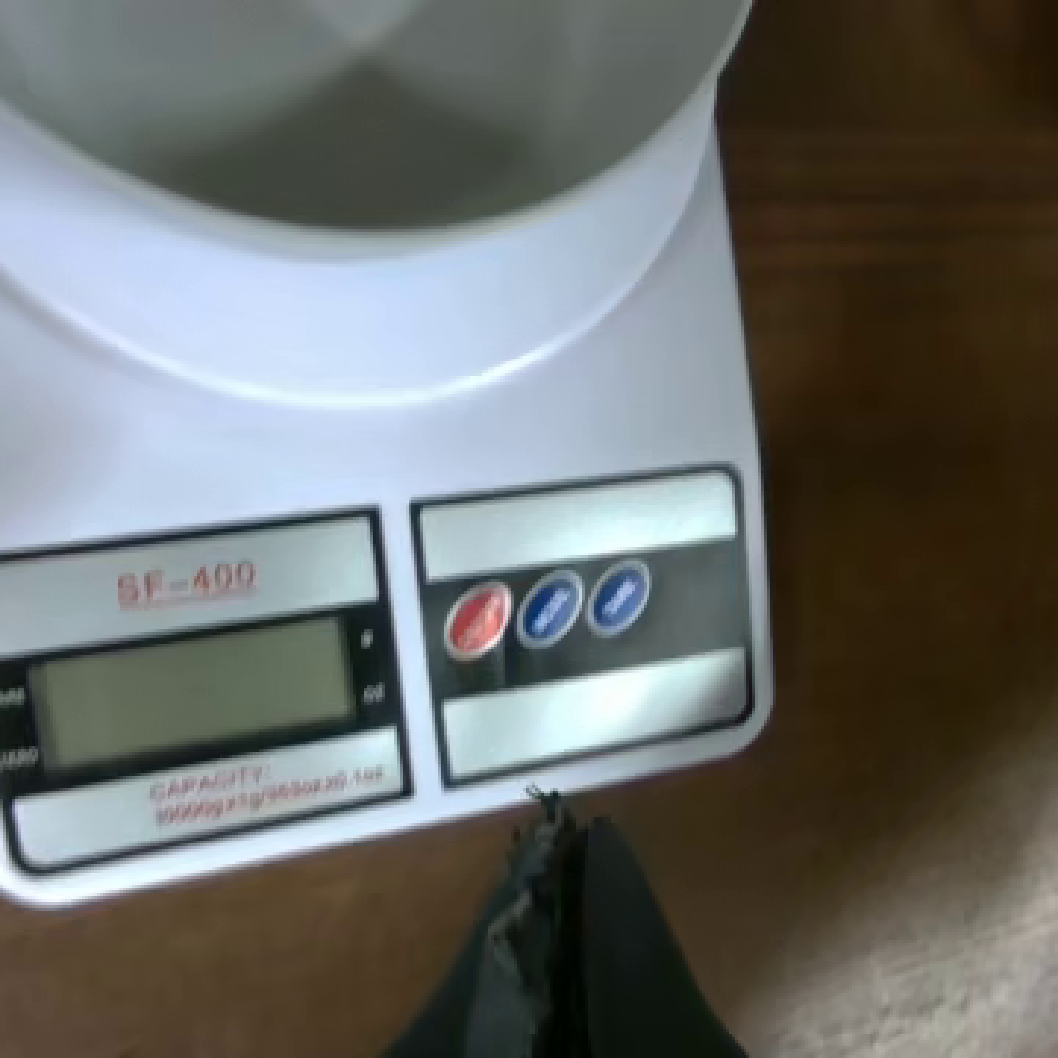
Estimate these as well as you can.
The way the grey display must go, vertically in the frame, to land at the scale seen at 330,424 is up.
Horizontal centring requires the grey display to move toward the right.
